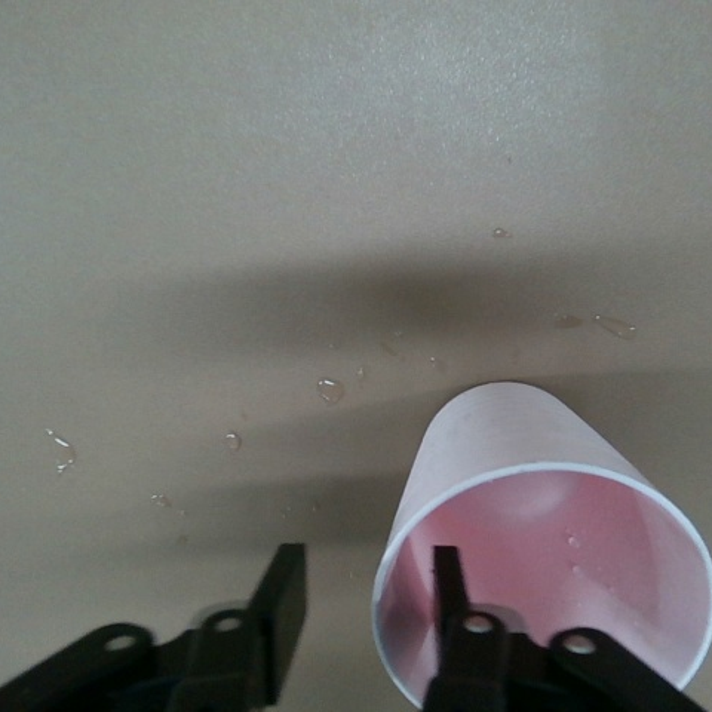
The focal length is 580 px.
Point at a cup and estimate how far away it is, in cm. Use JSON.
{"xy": [568, 542], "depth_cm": 19.1}
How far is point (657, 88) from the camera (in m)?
0.17
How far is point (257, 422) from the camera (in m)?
0.21
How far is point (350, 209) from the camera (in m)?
0.18
